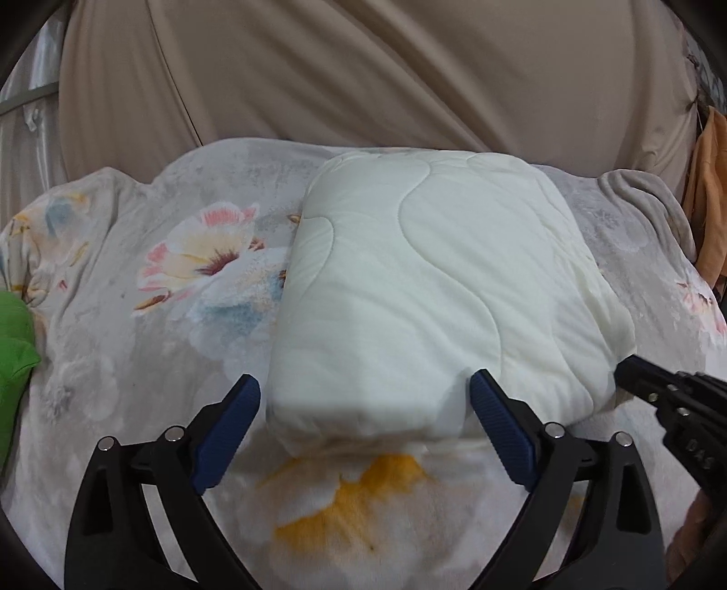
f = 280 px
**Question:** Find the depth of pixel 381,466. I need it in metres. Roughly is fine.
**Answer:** 0.15 metres

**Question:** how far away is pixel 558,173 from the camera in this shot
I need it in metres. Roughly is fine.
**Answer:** 0.47 metres

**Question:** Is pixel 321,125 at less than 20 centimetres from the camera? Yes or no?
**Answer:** No

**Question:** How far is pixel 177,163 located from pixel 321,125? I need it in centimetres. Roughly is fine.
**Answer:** 30 centimetres

